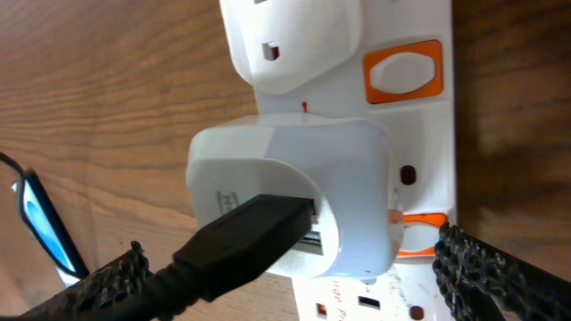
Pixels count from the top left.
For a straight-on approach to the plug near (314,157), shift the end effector 1 centimeter to the right and 4 centimeters up.
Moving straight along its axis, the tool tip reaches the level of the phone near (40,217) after 21 centimeters.
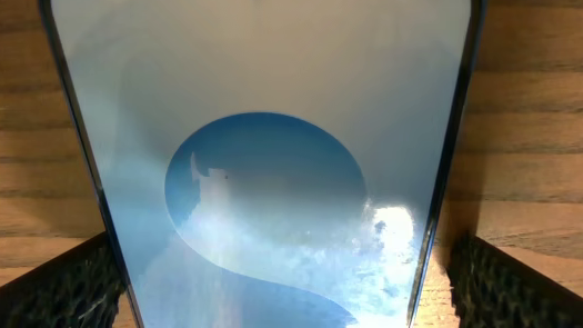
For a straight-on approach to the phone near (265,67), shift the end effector 0 centimeters to the left and 5 centimeters up.
